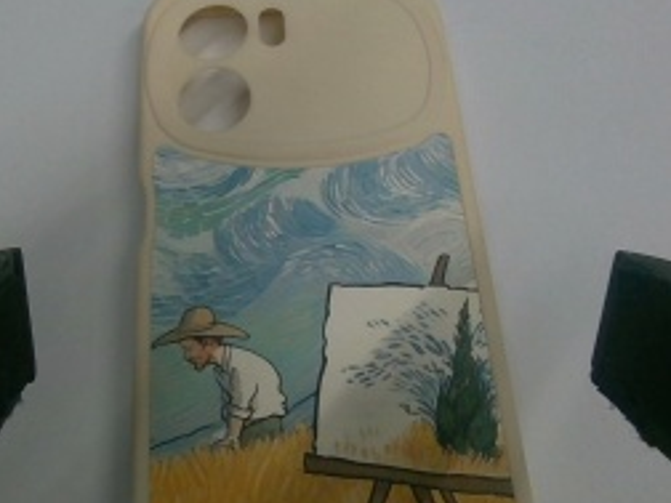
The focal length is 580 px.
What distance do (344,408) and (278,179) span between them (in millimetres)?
57

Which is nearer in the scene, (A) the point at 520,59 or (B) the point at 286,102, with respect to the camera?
(B) the point at 286,102

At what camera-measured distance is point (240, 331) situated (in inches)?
5.18

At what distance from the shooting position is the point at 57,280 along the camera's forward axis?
140 mm

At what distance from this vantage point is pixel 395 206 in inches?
5.71

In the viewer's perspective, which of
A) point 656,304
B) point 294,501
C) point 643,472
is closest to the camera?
point 656,304

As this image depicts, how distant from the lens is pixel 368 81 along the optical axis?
0.15m

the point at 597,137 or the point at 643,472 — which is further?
the point at 597,137

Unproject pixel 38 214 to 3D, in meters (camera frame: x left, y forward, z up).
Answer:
(0.079, 0.144, 0.010)

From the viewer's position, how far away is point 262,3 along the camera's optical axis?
0.525ft

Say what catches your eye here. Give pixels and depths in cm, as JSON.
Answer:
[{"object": "phone case", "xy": [315, 312], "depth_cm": 13.5}]

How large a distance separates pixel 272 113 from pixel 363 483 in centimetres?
9.1

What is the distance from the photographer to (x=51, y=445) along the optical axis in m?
0.13

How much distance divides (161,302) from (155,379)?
1.8cm

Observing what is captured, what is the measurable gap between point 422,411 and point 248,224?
58 millimetres

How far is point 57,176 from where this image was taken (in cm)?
14.8

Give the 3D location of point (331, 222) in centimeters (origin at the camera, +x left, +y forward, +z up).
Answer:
(0.1, 14.2, 0.7)

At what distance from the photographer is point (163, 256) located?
0.14 metres
